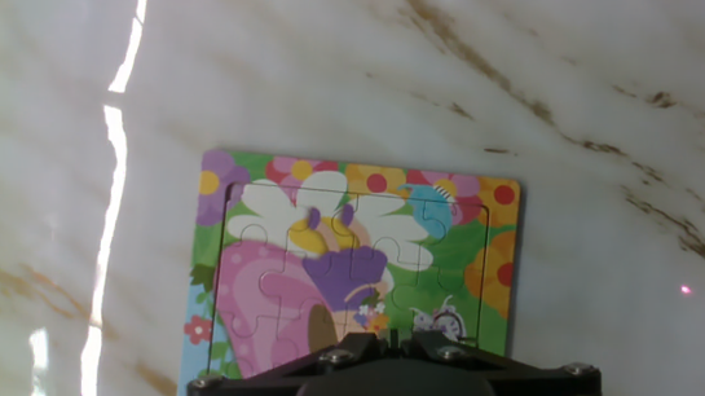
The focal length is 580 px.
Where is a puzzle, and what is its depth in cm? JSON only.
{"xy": [344, 247], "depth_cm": 26.8}
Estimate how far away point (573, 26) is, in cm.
26.8
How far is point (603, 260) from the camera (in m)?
0.267
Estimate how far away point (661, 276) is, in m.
0.265
